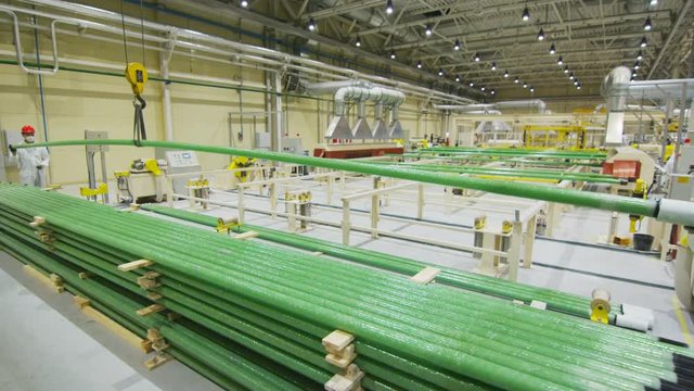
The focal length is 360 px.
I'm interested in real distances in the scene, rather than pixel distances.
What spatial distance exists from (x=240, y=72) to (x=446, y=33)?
279 inches

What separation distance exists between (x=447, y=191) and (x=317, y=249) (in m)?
3.65

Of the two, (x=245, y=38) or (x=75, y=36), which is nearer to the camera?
(x=75, y=36)

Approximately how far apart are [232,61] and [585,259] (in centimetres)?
858

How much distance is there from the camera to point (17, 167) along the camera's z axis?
6.01 metres

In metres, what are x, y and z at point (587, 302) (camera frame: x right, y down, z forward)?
(1.21, 0.54, 1.79)

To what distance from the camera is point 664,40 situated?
11008mm

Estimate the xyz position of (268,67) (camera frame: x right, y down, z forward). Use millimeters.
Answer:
(-2191, -3552, 9906)

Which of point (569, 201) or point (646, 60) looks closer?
point (569, 201)

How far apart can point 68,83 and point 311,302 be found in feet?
24.9

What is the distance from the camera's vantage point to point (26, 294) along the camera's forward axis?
2.93 m

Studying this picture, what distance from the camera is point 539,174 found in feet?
14.5

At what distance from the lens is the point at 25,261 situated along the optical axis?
3.50m

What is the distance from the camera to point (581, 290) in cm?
326

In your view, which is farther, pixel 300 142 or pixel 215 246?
pixel 300 142

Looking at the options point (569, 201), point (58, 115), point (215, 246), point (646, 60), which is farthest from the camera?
point (646, 60)

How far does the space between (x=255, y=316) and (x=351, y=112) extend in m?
13.7

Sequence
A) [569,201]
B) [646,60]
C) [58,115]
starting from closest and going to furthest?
1. [569,201]
2. [58,115]
3. [646,60]

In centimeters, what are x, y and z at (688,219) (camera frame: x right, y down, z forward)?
(105, 8, 110)

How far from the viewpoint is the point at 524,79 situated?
20.8m

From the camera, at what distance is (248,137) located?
10156mm

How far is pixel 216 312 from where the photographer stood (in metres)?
1.76

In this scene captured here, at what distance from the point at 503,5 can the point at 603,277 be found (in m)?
8.04
